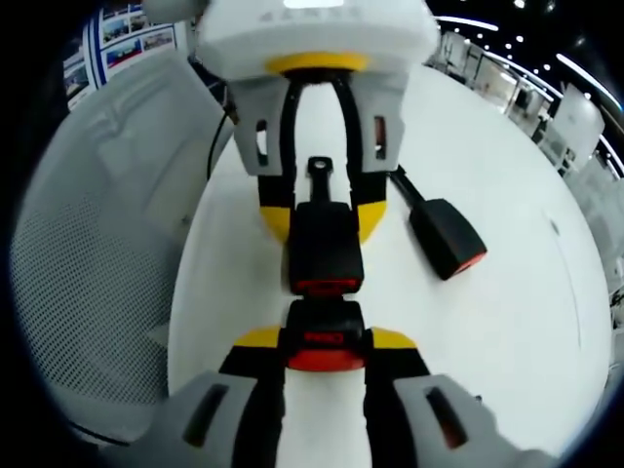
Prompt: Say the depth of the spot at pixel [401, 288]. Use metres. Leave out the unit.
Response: 0.153

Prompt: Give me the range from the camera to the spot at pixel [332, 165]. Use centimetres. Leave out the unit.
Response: 21.5

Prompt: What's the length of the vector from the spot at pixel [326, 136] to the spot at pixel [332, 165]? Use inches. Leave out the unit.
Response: 3.1

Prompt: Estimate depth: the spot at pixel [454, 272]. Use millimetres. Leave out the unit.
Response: 136

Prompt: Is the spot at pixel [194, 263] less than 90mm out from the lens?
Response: No

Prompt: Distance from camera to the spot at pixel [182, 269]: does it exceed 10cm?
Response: Yes

